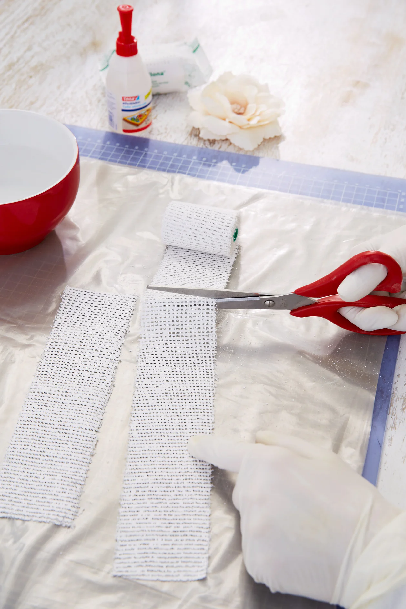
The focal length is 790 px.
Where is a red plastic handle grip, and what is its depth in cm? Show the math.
Pixel: (350, 266)
Endpoints: (294, 290), (399, 266)
Size in the image = √((399 - 294)² + (290 - 266)²) = 108 px
Real size ≈ 10.2 cm
Depth = focal length × real size / size in the image = 790 × 10.2 / 108 = 74.6 cm
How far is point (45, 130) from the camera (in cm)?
82.0
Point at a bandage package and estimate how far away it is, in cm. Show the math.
Pixel: (172, 65)
Endpoints: (101, 63), (211, 66)
Size in the image = √((211 - 101)² + (66 - 63)²) = 110 px
Real size ≈ 14.3 cm
Depth = focal length × real size / size in the image = 790 × 14.3 / 110 = 102.7 cm
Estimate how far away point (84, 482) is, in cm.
69.4
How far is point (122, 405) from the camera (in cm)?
73.6
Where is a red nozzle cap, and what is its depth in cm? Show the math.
Pixel: (126, 33)
Endpoints: (125, 4), (126, 56)
Size in the image = √((126 - 125)² + (56 - 4)²) = 52 px
Real size ≈ 6.0 cm
Depth = focal length × real size / size in the image = 790 × 6.0 / 52 = 91.2 cm
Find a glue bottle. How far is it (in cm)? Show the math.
Pixel: (128, 82)
Endpoints: (124, 4), (131, 133)
Size in the image = √((131 - 124)² + (133 - 4)²) = 129 px
Real size ≈ 15.3 cm
Depth = focal length × real size / size in the image = 790 × 15.3 / 129 = 93.7 cm
